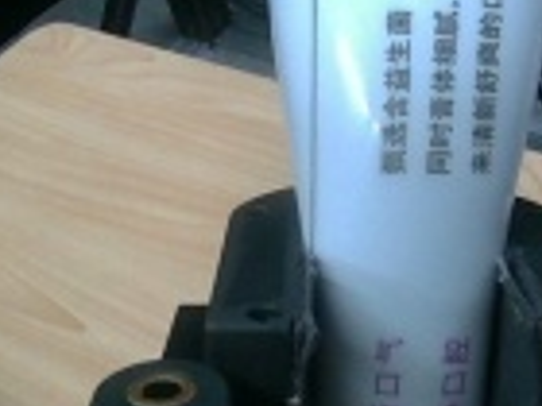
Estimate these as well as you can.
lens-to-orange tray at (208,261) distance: No orange tray in this image.
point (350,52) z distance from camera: 3.1 inches.
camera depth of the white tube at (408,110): 3.1 inches.
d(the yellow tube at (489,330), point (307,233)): No yellow tube in this image.
